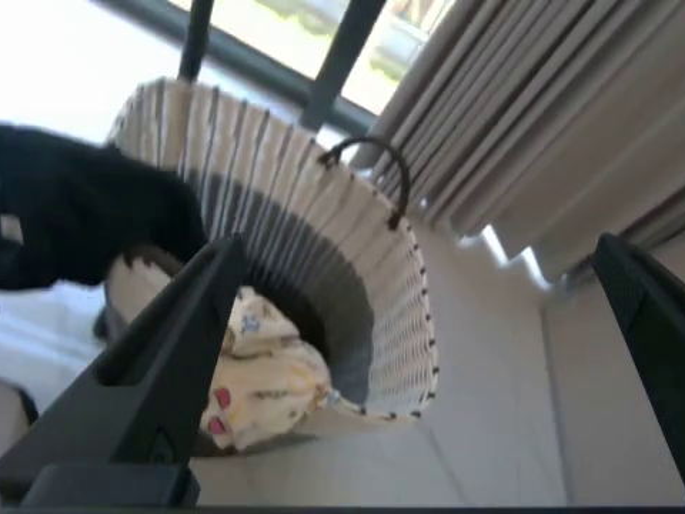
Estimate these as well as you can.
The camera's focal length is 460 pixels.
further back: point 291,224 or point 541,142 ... Point 541,142
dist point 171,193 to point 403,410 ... 34.9 centimetres
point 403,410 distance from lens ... 52.7 centimetres
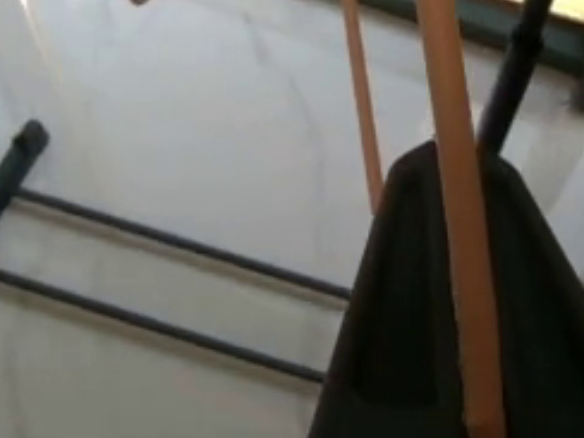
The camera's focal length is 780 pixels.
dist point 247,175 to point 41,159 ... 32.0 centimetres
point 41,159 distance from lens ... 125.3 centimetres
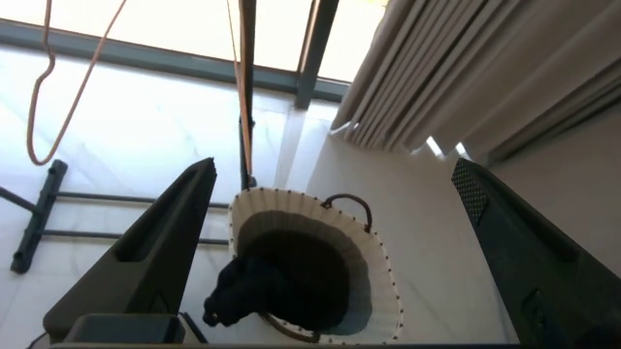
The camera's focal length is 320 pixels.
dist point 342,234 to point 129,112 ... 91.6 centimetres
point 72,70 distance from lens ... 116.9 centimetres
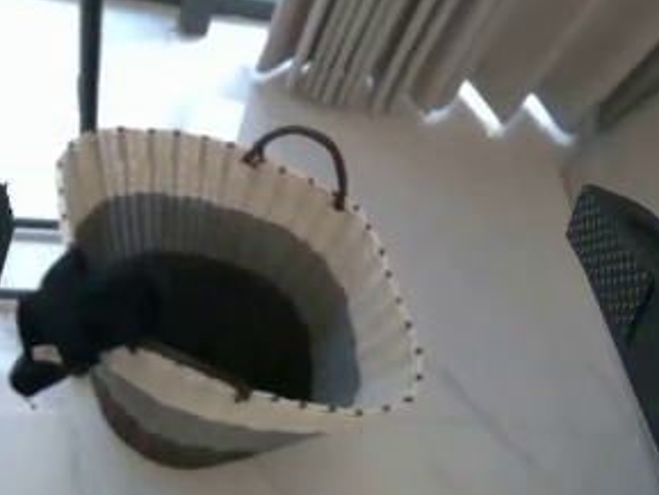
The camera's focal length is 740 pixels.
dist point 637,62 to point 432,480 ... 89.3 centimetres
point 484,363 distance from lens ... 145.8 centimetres
